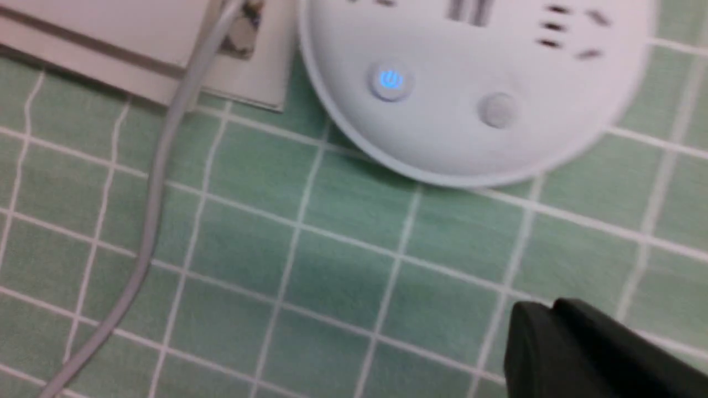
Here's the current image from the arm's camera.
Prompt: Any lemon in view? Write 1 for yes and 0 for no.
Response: 0

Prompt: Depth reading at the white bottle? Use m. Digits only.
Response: not in view

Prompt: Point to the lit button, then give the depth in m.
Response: <390, 81>, 0.194 m

